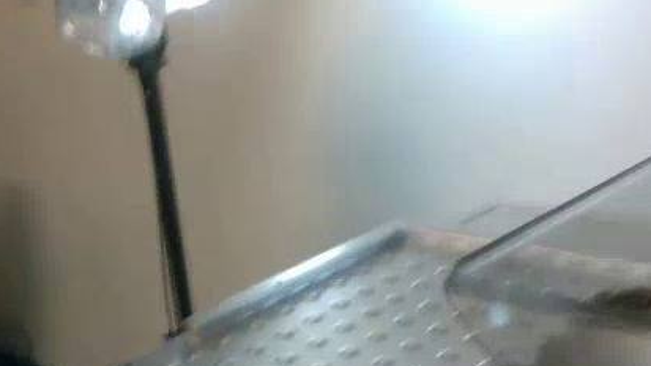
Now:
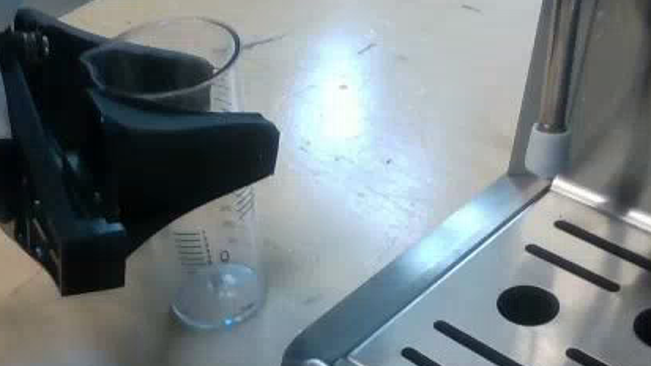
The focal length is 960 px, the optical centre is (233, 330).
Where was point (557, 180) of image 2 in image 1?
out of view
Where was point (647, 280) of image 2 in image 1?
out of view
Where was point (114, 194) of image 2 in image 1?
out of view
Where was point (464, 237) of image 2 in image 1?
out of view
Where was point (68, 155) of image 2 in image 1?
out of view
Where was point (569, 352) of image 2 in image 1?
out of view
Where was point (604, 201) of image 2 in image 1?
out of view
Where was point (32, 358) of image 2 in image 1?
out of view
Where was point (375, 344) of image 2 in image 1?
out of view
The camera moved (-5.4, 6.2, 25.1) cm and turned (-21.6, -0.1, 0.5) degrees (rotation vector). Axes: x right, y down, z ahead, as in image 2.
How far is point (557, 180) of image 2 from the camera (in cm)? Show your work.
Match in image 1: out of view, so can't triangulate
Depth by eye ≈ 34.3 cm
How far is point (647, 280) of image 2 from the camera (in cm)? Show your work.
Match in image 1: out of view, so can't triangulate
Depth by eye ≈ 30.9 cm
